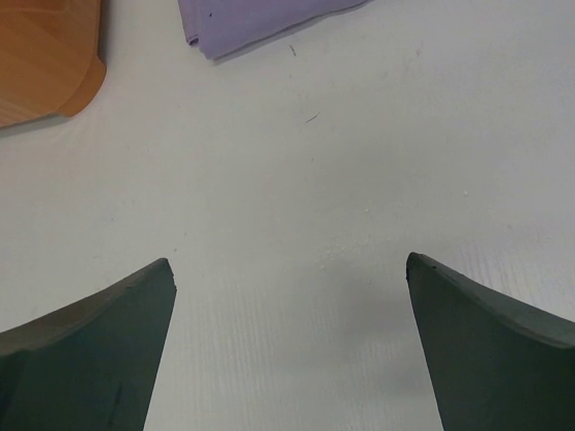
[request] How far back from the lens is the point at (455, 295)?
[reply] approx. 4 inches
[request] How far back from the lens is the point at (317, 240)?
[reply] approx. 13 inches
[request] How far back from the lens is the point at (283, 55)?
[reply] approx. 15 inches
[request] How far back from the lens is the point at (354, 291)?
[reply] approx. 12 inches
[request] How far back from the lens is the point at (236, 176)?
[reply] approx. 14 inches
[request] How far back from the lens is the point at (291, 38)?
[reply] approx. 15 inches
